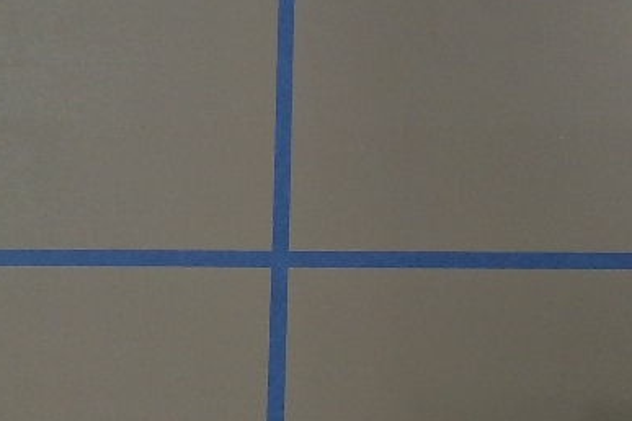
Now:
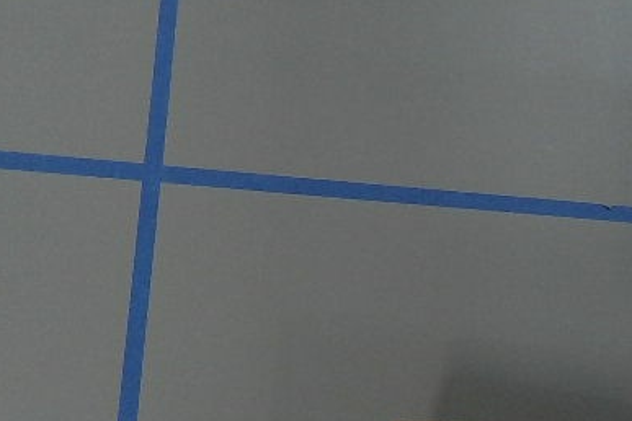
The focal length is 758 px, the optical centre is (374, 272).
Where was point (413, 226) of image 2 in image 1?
[537, 290]
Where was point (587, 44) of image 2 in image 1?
out of view
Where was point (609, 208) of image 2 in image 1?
out of view
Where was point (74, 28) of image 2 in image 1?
[200, 129]
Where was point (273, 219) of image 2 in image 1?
[397, 294]
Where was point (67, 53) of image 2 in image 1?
[196, 153]
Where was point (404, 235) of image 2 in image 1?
[528, 300]
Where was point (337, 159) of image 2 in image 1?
[455, 230]
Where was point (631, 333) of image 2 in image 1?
out of view
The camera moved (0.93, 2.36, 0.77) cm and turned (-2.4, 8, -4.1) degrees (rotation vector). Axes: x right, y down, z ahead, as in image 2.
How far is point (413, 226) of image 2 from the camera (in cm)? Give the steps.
Same point in image 1: (537, 290)
Lens distortion: small
With the camera's turn undone = (537, 290) rotated by (2.4, -8, 4.1) degrees = (428, 266)
Disparity in y = 266 - 226 = 40 px
Pixels from centre = 266 - 272 = -6 px
Depth = (focal length * move down - pixels from centre * move ahead) / disparity = (758 * 2.36 - (-6) * 0.77) / 40 = (1788.88 - (-4.62)) / 40 = 1793.5 / 40 = 44.8 cm
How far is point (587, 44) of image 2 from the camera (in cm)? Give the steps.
Same point in image 1: out of view, so can't triangulate
Depth by eye ≈ 47.4 cm
